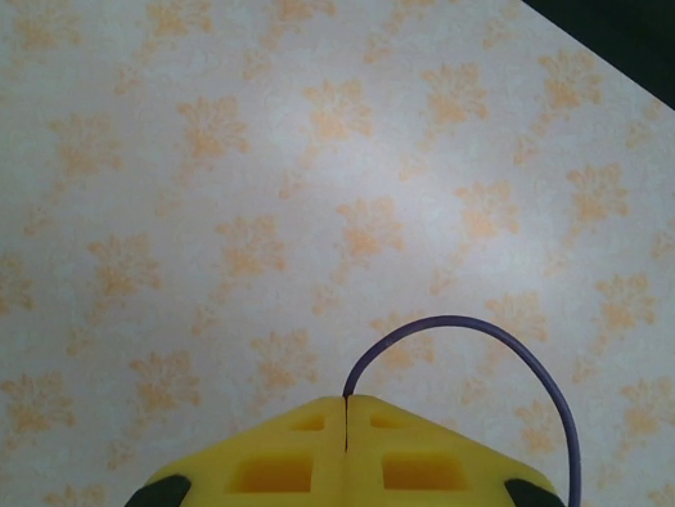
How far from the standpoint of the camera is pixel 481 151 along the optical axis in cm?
39.6

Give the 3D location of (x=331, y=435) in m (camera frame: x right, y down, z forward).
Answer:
(-0.001, 0.027, 0.076)

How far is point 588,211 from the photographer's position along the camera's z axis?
1.338 feet

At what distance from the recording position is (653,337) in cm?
42.3

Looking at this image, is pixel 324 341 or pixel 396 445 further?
pixel 324 341

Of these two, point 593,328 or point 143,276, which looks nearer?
point 143,276

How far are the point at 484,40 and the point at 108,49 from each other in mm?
285

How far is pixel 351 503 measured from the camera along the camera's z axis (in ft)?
0.198

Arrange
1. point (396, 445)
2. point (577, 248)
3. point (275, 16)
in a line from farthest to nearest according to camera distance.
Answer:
1. point (577, 248)
2. point (275, 16)
3. point (396, 445)

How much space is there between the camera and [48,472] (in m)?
0.393

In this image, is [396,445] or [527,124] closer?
[396,445]

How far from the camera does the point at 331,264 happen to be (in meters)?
0.395

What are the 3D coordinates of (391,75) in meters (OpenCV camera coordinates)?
(0.042, -0.138, 0.385)

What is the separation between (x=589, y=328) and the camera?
418mm

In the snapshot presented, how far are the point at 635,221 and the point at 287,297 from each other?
291mm

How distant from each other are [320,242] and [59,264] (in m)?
0.198

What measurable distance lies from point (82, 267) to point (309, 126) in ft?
0.664

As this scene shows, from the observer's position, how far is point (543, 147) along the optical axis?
1.311 feet

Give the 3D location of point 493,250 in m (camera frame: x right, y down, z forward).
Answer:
(0.125, -0.003, 0.405)

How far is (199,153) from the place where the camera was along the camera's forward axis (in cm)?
37.9

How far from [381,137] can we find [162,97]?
0.167m

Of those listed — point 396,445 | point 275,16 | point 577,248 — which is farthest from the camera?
point 577,248
